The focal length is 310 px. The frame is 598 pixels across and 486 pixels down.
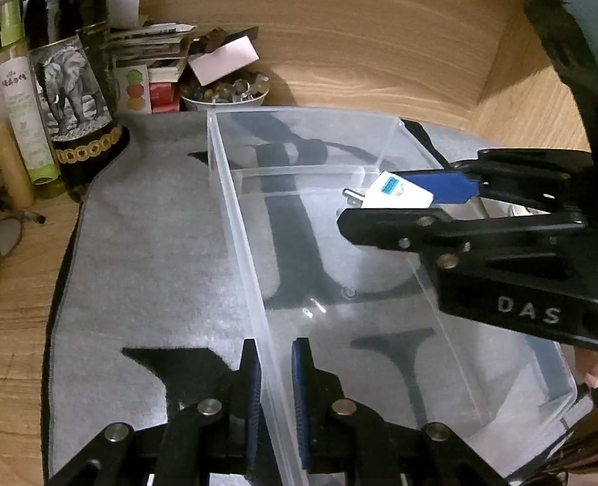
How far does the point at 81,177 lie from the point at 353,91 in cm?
39.5

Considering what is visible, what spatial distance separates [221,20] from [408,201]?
13.66 inches

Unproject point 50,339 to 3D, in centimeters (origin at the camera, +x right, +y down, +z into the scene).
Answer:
(-16.4, 6.0, 14.4)

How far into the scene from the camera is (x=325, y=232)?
0.796 feet

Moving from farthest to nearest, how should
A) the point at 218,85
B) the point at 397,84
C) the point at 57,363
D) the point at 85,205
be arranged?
1. the point at 397,84
2. the point at 218,85
3. the point at 85,205
4. the point at 57,363

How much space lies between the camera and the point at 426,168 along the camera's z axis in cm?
22.4

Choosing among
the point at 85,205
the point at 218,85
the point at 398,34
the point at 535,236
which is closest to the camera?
the point at 535,236

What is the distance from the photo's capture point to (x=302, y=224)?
0.799 ft

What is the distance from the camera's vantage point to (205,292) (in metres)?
0.188

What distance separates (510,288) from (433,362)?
140mm

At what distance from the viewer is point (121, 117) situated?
0.254 metres

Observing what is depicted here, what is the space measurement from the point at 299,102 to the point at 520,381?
44.2cm

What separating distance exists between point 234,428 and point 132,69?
30.8 centimetres

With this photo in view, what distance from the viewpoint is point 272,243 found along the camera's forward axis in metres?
0.225

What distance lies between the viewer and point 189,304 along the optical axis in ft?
0.590

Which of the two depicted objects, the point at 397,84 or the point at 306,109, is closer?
the point at 306,109

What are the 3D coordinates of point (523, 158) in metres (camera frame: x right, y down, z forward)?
(0.122, -0.049, 0.127)

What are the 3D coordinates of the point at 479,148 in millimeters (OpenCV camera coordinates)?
(295, -160, 419)

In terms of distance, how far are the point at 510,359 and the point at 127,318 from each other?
0.288m

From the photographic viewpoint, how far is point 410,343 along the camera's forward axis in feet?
0.623

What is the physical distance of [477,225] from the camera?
0.299 ft

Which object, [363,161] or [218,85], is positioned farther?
[218,85]

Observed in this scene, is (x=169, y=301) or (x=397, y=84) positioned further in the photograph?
(x=397, y=84)
